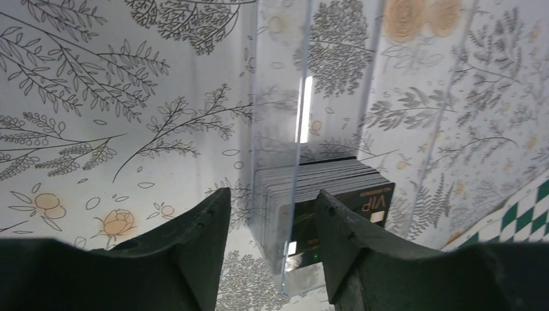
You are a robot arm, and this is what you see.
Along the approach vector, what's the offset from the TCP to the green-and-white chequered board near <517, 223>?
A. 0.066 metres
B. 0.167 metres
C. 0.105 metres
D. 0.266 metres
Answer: C
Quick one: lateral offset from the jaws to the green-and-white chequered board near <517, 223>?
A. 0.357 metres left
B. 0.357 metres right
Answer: B
